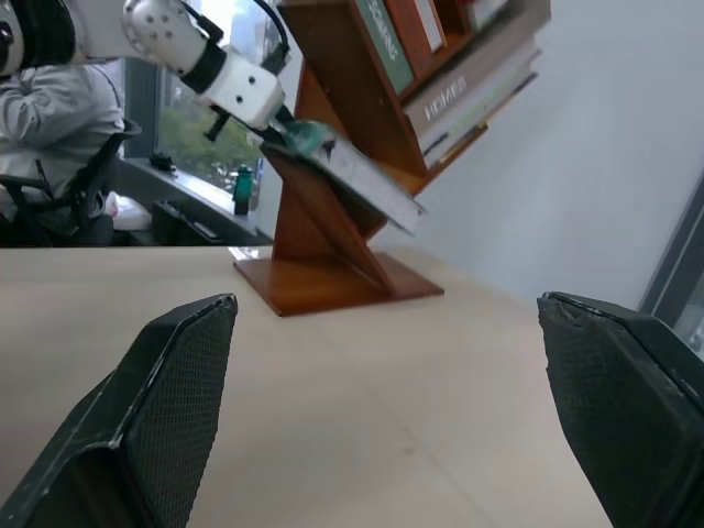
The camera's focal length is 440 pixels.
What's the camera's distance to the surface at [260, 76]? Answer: Around 39.8 centimeters
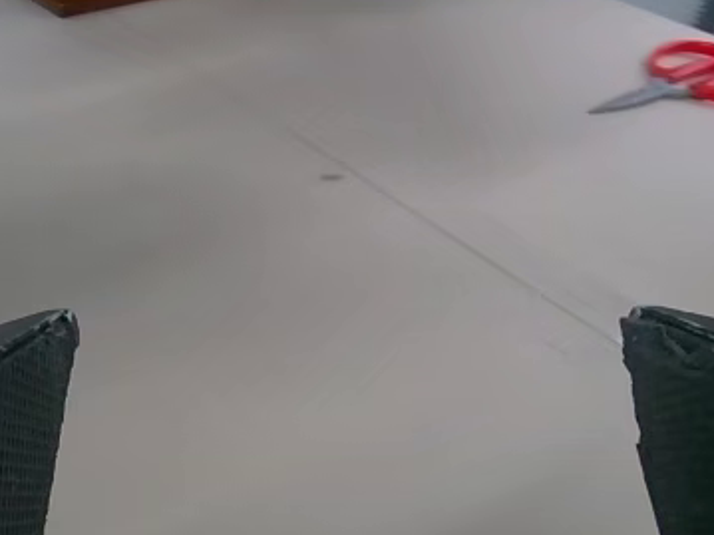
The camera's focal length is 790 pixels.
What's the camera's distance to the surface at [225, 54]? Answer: Around 46.4 centimeters
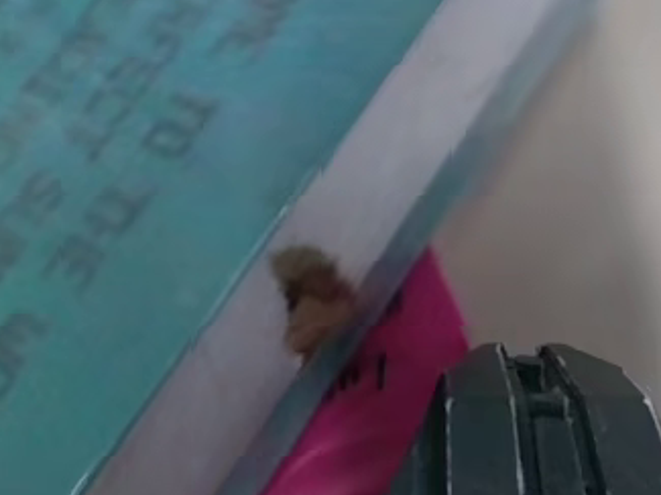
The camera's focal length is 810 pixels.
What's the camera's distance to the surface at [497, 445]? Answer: Around 6.7 centimeters
